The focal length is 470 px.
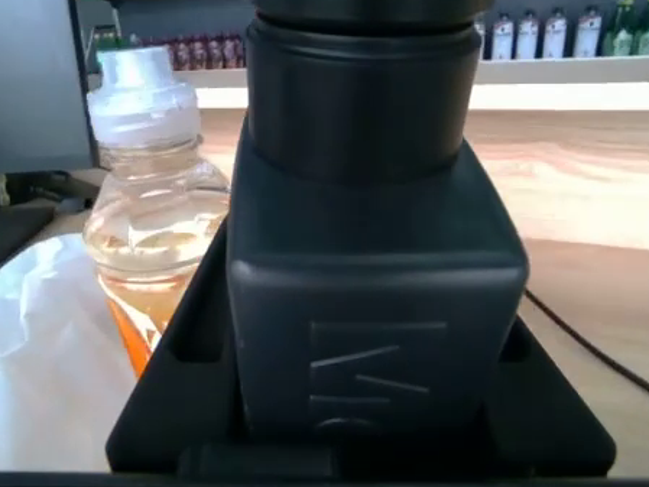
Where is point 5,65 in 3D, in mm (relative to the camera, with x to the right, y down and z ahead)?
(-337, -188, 469)

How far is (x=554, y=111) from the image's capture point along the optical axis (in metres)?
0.451

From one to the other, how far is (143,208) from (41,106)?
1.343 ft

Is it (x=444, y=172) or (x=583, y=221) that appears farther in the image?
(x=583, y=221)

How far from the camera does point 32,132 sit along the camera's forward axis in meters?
0.485

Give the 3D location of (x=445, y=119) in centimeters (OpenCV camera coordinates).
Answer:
(1.6, -1.7, 6.4)

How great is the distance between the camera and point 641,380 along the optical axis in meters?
0.331

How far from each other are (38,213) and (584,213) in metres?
0.673

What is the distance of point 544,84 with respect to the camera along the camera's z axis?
1.133ft

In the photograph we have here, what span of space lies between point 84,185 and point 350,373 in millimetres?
724

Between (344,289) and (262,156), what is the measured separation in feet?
0.090

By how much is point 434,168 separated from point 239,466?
1.91 inches

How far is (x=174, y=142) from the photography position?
0.579 feet

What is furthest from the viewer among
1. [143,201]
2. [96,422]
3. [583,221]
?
[583,221]

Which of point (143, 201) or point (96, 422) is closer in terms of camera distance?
point (143, 201)

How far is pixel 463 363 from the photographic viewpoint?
0.208 feet

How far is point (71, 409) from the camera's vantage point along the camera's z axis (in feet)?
0.766

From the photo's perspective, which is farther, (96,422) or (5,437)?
(96,422)

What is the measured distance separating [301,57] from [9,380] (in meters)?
0.217

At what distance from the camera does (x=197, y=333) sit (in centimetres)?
8.5

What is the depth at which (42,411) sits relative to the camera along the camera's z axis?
22.0 centimetres

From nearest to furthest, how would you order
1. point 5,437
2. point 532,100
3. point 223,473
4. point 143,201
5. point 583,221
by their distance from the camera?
point 223,473, point 143,201, point 5,437, point 532,100, point 583,221

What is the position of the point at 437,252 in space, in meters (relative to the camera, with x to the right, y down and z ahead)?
(0.013, 0.001, 0.056)
